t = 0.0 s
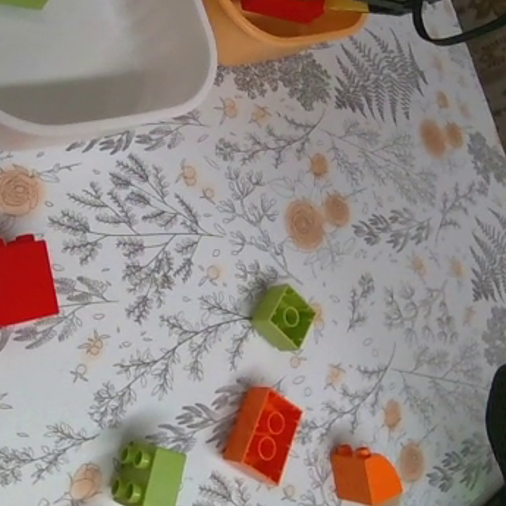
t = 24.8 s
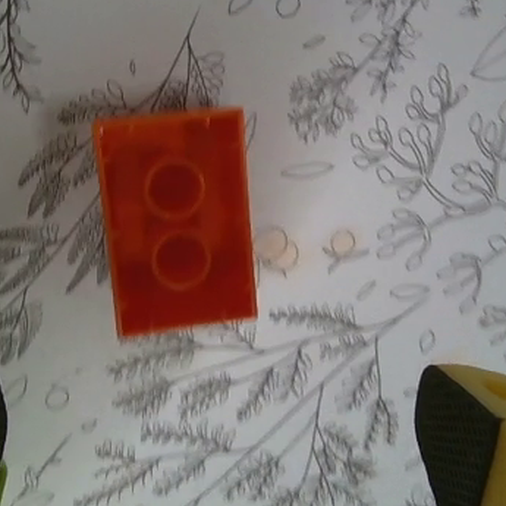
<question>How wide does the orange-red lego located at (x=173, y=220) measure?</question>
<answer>Maybe 3.1 cm.</answer>
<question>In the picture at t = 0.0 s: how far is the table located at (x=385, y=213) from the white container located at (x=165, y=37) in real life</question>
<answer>25.7 cm or so.</answer>
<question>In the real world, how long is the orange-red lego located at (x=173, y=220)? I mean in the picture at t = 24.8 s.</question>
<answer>About 4.7 cm.</answer>
